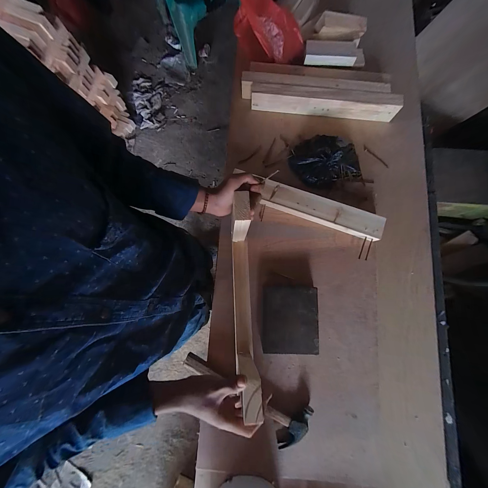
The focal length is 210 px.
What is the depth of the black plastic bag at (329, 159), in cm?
59.3
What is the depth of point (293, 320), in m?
0.512
